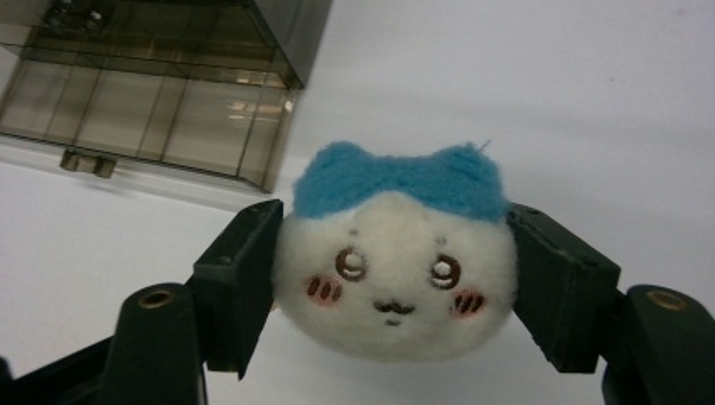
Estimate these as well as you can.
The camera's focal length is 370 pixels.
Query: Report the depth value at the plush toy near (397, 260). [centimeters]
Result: 6.5cm
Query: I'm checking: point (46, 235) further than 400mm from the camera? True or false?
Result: False
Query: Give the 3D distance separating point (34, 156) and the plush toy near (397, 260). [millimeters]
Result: 297mm
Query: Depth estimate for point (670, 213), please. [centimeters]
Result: 16.3cm
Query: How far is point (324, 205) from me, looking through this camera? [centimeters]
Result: 7.1cm
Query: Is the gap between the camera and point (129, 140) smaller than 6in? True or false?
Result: False
